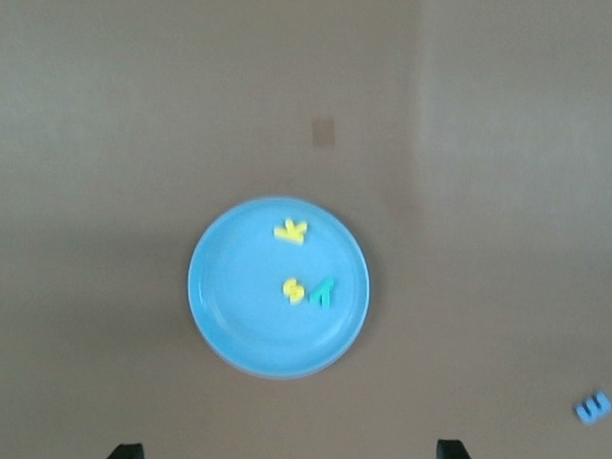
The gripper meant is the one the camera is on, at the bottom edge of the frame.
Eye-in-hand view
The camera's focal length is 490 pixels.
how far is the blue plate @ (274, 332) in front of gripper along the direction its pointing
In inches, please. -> Around 15.7 inches.
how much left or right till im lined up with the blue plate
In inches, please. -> Left 1.9 inches.
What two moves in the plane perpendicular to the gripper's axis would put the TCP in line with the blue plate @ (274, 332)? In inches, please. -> Left 1.9 inches, then down 2.0 inches.
